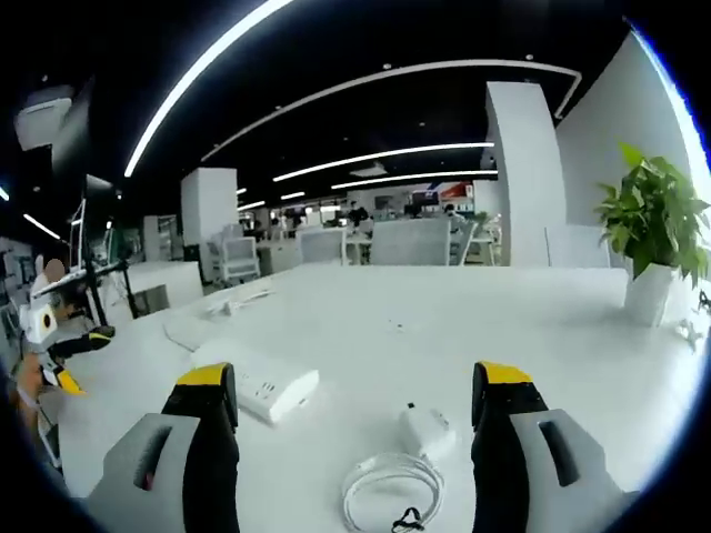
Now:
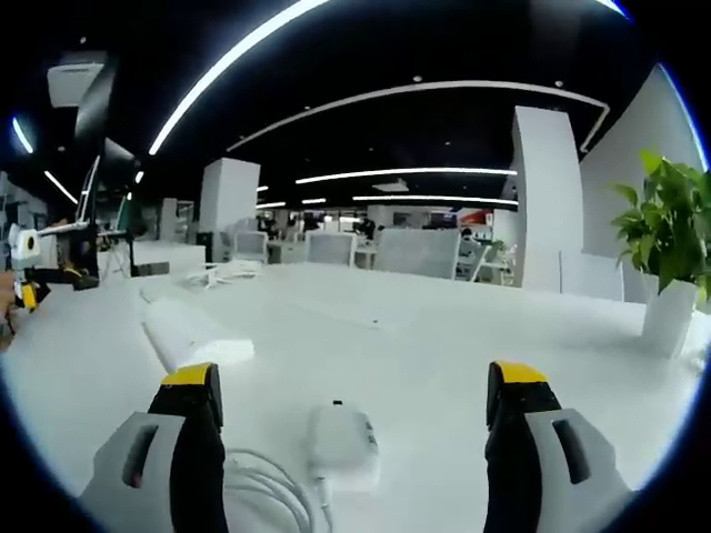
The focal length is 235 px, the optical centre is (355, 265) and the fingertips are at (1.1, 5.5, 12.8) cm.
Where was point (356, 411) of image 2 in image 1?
[429, 408]
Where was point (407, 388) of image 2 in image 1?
[445, 380]
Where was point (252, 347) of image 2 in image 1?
[317, 376]
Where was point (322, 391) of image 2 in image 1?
[387, 398]
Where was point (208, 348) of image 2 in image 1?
[288, 390]
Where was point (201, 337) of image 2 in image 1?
[277, 380]
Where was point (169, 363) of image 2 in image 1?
[252, 410]
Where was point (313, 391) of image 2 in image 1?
[380, 400]
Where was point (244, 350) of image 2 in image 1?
[312, 380]
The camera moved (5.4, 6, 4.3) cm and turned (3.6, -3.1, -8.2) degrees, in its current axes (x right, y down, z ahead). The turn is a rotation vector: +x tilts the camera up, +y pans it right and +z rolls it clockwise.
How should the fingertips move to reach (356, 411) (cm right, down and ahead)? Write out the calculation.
In image 1: (429, 408)
Lens distortion: too large to triangulate
Depth by eye ~ 11.7 cm
Right of the camera ~ 0.0 cm
Down from the camera ~ 8.5 cm
From the fingertips = (right, down, depth) - fingertips = (0.0, 8.5, 11.7) - (1.1, 5.5, 12.8) = (-1.1, 3.0, -1.1) cm
Would closing now pinch that exact spot? no
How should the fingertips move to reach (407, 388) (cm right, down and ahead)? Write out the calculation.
In image 1: (445, 380)
Lens distortion: too large to triangulate
Depth by eye ~ 19.1 cm
Right of the camera ~ 4.8 cm
Down from the camera ~ 11.3 cm
From the fingertips = (right, down, depth) - fingertips = (4.8, 11.3, 19.1) - (1.1, 5.5, 12.8) = (3.7, 5.8, 6.3) cm
Would closing now pinch that exact spot? no
